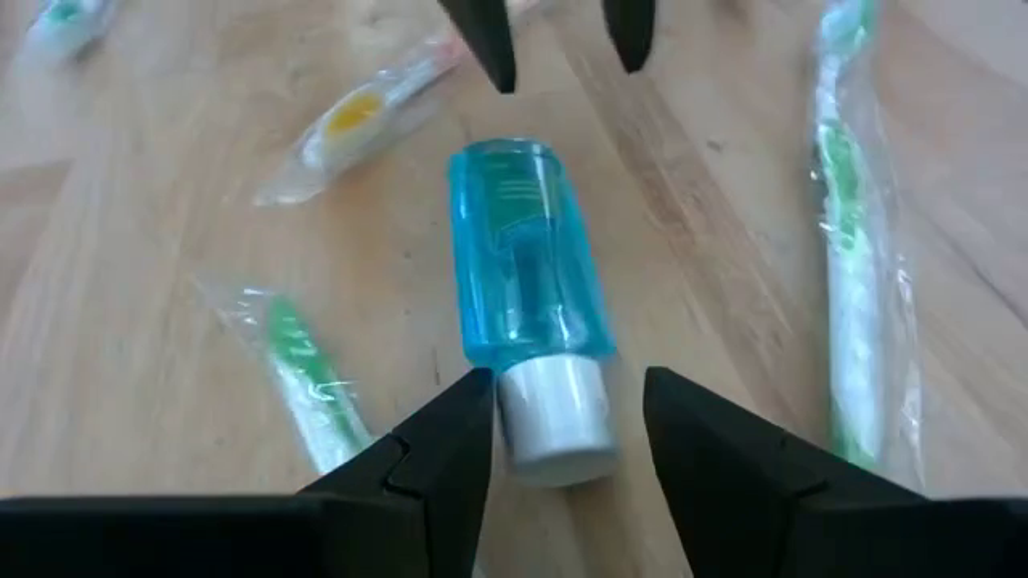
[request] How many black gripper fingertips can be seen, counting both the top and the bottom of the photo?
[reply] Four fingertips
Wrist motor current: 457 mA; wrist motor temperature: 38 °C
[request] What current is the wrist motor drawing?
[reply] The wrist motor is drawing 457 mA.
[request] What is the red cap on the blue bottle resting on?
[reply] The bottle's cap isn't red; it's white.
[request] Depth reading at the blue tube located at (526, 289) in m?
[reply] 0.115 m or so.
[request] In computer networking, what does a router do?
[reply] A router forwards data packets between different networks.
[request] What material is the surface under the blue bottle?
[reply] Wood
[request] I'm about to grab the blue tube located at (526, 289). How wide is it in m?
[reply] Roughly 0.034 m.
